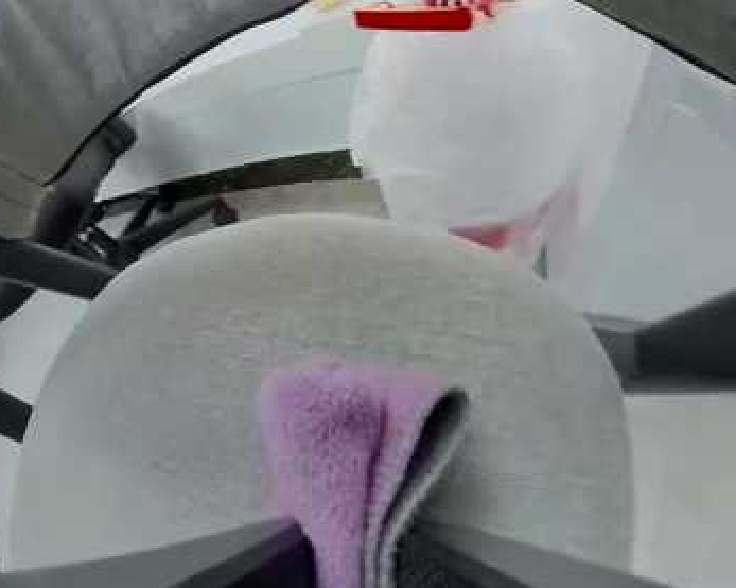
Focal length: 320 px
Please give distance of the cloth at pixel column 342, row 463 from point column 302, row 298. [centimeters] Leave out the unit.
10.1
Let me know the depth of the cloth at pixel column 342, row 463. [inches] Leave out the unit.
3.3
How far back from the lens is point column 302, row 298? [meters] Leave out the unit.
0.169
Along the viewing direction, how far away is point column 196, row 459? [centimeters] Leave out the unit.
13.1
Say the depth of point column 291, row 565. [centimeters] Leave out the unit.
6.9
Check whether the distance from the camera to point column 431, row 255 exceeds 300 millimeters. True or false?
false
